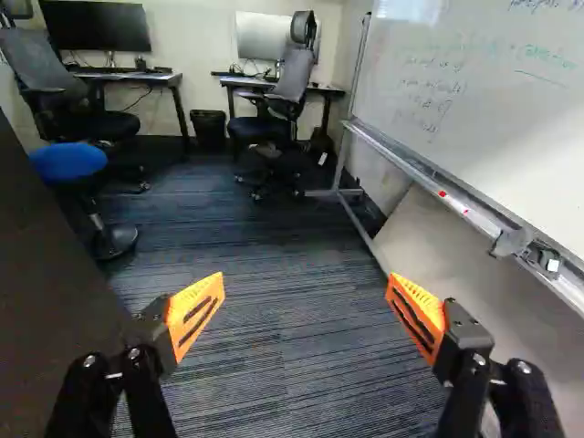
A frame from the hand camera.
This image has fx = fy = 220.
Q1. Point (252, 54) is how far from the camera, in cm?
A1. Approximately 220.4 cm.

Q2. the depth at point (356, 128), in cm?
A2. Approximately 139.9 cm.

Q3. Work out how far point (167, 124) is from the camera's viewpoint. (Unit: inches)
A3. Approximately 103.7 in.

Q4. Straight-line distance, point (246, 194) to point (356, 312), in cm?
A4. Approximately 135.7 cm.

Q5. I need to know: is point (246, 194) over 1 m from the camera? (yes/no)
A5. Yes.

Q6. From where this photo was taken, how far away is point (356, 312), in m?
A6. Approximately 1.151 m.

